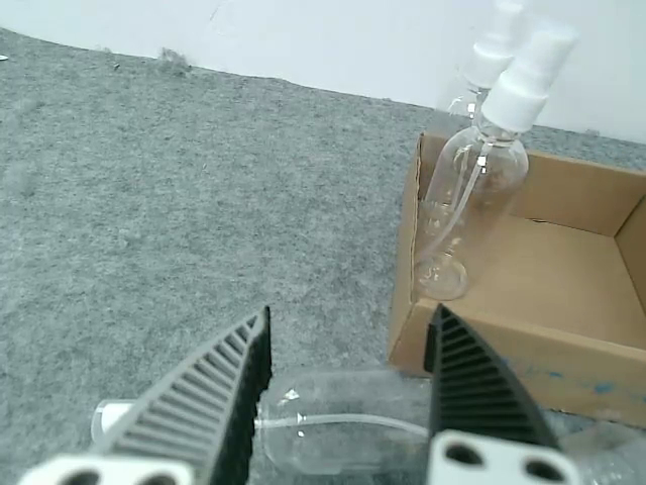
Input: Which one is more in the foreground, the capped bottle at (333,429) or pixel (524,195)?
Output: The capped bottle at (333,429)
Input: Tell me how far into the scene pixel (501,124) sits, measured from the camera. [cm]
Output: 20.1 centimetres
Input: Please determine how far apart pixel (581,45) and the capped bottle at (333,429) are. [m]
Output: 0.386 metres
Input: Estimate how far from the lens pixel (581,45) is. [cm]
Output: 39.5 centimetres
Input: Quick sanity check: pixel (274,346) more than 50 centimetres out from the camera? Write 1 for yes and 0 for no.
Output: 0
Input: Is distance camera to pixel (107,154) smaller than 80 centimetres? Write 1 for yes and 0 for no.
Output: 1
